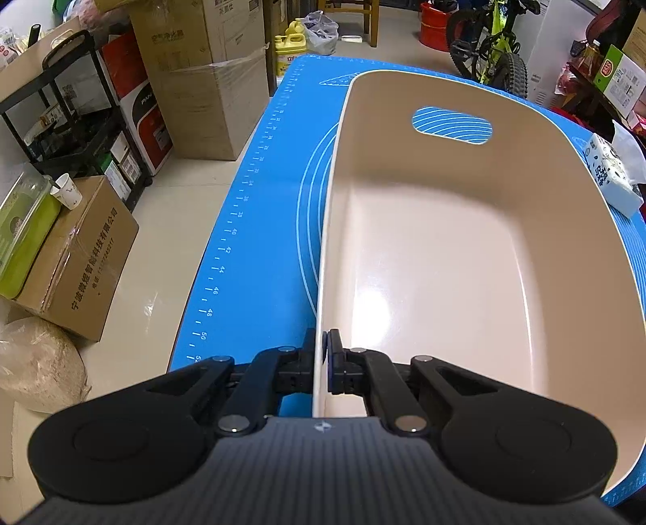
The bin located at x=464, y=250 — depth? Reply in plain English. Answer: The bin located at x=464, y=250 has a depth from the camera of 0.255 meters.
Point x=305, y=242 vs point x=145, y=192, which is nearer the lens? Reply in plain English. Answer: Comparing point x=305, y=242 with point x=145, y=192, the nearer to the camera is point x=305, y=242.
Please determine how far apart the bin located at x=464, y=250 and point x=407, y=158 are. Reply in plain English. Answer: Going straight from the bin located at x=464, y=250 to point x=407, y=158 covers 0.102 meters.
